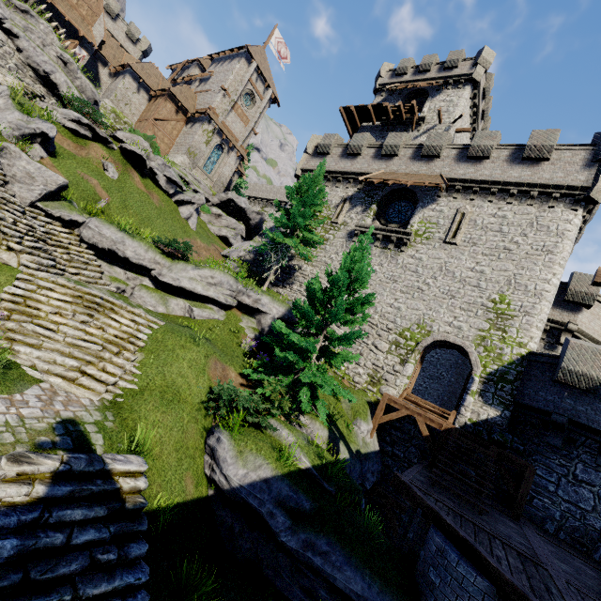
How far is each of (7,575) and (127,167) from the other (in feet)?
72.0

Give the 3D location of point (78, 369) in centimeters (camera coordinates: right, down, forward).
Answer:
(-585, 182, 791)

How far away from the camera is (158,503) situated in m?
6.46

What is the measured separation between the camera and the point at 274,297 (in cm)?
1600

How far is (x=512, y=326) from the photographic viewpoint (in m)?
15.5

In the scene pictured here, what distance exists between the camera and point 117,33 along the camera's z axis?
40.2m

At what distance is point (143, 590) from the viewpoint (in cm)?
469

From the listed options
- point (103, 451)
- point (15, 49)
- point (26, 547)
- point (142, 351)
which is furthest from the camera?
point (15, 49)

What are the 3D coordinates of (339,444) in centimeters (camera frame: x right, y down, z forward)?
(152, 563, 1173)

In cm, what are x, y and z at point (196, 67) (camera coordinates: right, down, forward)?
(-1320, -2968, 3822)

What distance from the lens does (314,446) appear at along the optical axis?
30.2ft

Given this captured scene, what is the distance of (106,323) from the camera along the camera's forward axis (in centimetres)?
959

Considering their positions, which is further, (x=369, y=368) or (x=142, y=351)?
(x=369, y=368)

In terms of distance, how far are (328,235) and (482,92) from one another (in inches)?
943

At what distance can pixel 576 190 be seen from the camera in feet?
53.0

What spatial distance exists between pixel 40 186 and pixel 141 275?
16.3ft

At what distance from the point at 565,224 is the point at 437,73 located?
23697 millimetres

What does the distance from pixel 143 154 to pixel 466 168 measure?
21.4 m

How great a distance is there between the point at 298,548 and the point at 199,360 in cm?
588

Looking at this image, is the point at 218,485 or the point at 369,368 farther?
the point at 369,368

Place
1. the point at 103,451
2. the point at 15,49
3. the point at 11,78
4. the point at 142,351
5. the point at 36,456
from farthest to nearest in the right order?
the point at 15,49 > the point at 11,78 > the point at 142,351 > the point at 103,451 > the point at 36,456

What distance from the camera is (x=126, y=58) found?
33.1 meters

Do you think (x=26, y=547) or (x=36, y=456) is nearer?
(x=26, y=547)
